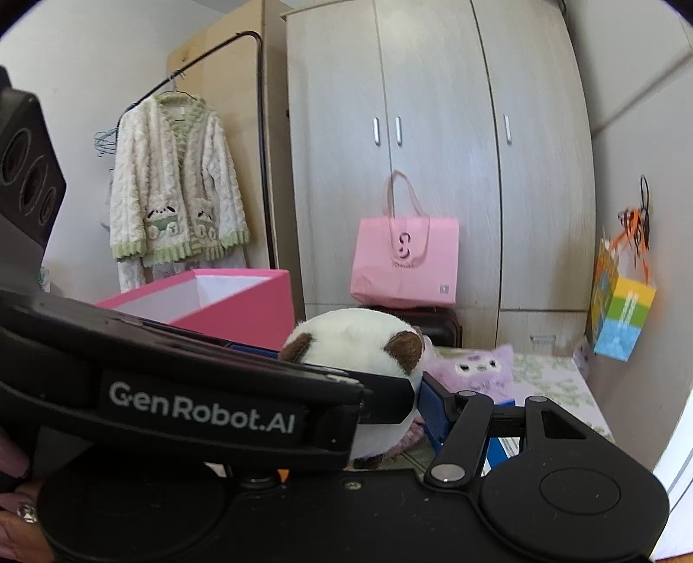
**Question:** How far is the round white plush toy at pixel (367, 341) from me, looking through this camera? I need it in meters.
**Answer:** 0.115 m

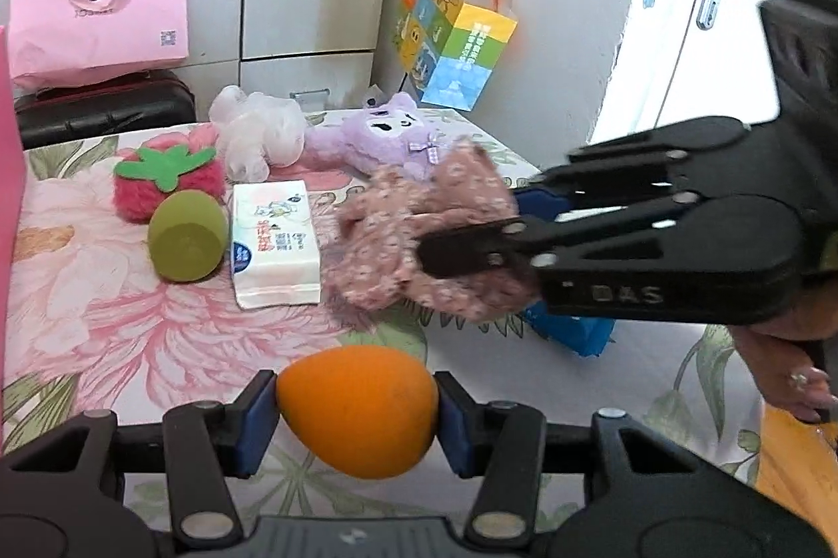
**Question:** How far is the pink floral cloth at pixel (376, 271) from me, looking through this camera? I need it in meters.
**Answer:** 0.212 m

